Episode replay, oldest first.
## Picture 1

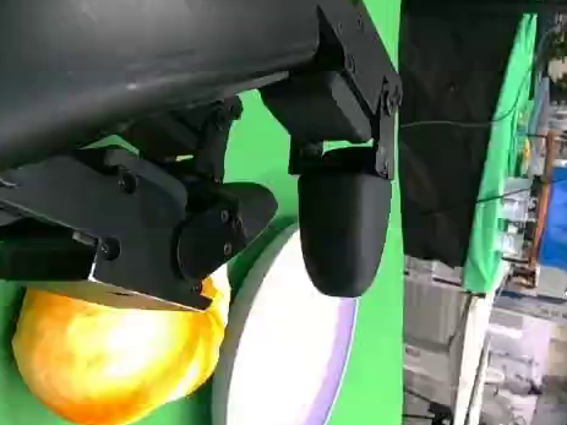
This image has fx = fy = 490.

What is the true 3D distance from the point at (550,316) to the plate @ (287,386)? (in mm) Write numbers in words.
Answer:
six thousand two hundred eighty-seven millimetres
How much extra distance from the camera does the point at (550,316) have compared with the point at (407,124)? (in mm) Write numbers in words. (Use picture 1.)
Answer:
four thousand six hundred forty-seven millimetres
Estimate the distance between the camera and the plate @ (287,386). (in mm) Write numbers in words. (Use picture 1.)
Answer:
three hundred eighty-two millimetres
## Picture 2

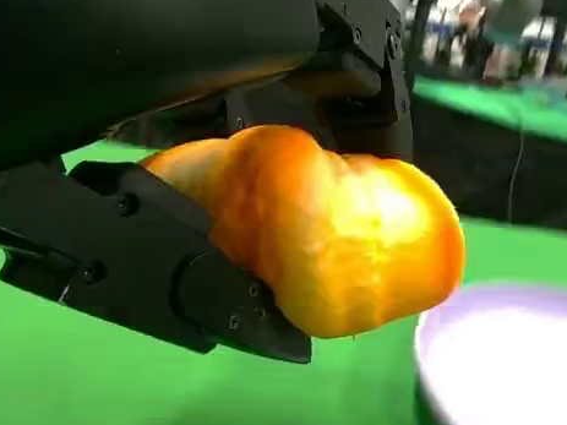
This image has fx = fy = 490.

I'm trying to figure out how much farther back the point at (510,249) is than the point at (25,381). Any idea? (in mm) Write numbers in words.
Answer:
two hundred fifteen millimetres
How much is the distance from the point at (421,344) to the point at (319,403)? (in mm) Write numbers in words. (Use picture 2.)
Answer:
fifty-seven millimetres
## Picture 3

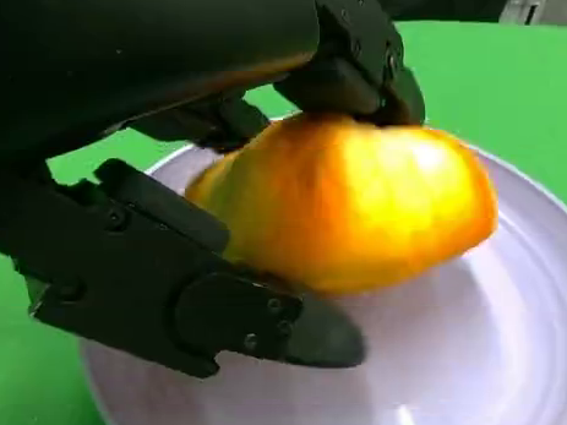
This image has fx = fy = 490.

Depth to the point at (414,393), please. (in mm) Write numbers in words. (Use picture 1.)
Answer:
three thousand seven hundred eighty-eight millimetres
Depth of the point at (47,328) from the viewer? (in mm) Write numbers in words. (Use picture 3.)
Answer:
one hundred eighty-three millimetres
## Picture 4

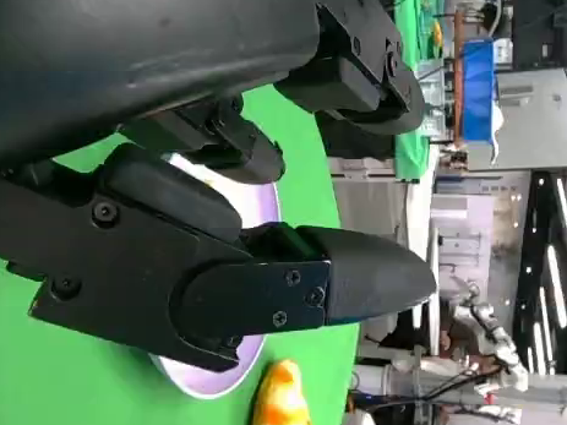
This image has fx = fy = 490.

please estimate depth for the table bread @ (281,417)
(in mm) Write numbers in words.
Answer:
four hundred thirty-five millimetres
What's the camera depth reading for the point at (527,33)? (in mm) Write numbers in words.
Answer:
two thousand one hundred ninety-one millimetres
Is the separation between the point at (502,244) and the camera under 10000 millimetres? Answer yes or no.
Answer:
yes
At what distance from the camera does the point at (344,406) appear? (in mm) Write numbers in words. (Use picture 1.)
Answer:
five hundred thirty-one millimetres
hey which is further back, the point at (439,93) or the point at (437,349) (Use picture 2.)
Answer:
the point at (439,93)
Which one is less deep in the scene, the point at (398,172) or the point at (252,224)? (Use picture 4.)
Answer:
the point at (252,224)
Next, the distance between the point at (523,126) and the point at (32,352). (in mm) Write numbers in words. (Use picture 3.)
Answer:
two hundred ninety-three millimetres
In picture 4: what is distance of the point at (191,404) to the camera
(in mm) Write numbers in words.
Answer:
three hundred fifty-four millimetres
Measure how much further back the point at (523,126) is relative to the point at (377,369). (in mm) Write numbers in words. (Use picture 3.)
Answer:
one hundred thirty-four millimetres
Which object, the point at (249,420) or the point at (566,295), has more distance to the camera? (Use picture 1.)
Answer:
the point at (566,295)
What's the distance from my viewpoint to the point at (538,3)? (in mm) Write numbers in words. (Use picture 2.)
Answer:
one thousand three hundred eighty-one millimetres
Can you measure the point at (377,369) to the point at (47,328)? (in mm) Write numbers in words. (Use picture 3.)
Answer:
one hundred nineteen millimetres
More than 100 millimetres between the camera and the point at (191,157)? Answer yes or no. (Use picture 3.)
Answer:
yes
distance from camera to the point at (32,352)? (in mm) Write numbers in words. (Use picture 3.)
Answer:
one hundred seventy-five millimetres
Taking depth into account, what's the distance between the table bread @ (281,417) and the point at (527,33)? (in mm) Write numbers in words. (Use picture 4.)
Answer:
two thousand three hundred sixty-one millimetres
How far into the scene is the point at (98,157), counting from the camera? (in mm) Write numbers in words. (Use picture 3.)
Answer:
two hundred sixty-five millimetres
